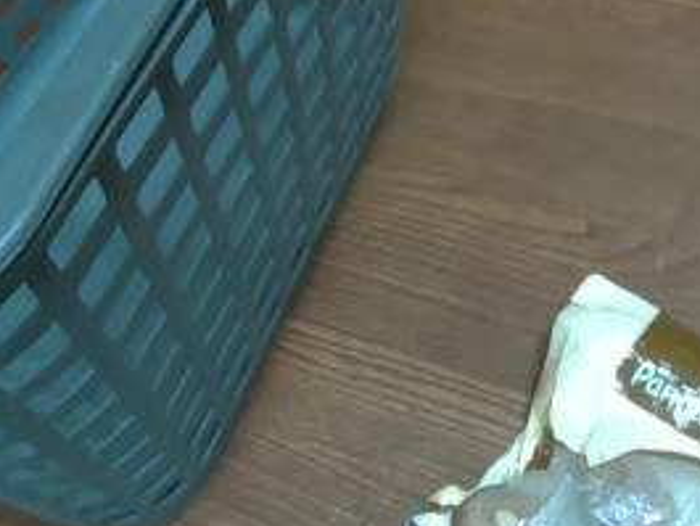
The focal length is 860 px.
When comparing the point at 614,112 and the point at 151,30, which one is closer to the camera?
the point at 151,30

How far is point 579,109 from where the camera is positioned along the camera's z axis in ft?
1.86

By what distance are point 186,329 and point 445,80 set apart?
323 mm

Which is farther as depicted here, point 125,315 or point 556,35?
point 556,35

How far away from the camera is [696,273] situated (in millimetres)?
486

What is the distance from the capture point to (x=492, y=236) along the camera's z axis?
1.700 feet

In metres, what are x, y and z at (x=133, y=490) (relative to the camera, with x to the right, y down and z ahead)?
(-0.087, 0.093, 0.358)

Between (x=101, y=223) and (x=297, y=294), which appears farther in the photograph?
(x=297, y=294)

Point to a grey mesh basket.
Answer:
(14, 178)

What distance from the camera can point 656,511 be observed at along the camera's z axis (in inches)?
15.10

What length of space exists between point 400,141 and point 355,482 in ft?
0.76

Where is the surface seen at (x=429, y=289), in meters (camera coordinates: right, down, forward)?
(0.047, 0.016, 0.502)

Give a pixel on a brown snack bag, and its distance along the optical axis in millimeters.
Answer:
(635, 511), 384 millimeters

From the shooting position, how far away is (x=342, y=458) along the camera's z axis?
45.1cm

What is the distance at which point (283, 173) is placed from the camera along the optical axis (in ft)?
1.30

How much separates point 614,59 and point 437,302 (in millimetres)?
229

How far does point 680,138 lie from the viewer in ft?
1.78

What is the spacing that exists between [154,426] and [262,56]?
14.6 centimetres

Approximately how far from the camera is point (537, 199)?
20.84 inches
